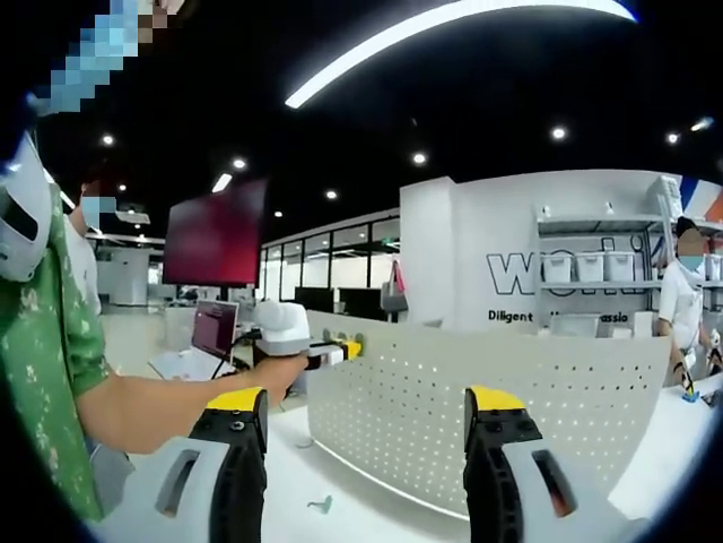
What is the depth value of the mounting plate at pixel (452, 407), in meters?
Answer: It's about 0.306 m away.
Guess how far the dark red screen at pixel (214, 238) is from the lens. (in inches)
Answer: The camera is 27.9 in from the dark red screen at pixel (214, 238).
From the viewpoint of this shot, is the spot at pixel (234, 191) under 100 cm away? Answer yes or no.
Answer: yes
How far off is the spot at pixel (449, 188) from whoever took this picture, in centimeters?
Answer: Estimated at 256.8 cm.
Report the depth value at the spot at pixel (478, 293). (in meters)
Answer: I'd say 2.522 m.
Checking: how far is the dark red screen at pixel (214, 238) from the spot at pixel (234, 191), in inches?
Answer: Close to 7.0 in.
